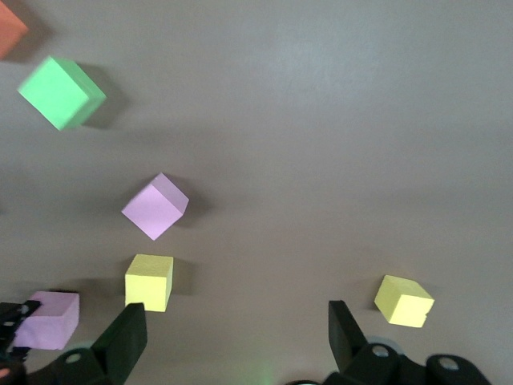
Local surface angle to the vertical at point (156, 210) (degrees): 89
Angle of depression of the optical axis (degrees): 72
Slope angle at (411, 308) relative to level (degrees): 2
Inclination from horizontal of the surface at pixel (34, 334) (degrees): 1
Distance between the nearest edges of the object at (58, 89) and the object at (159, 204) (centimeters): 11.7
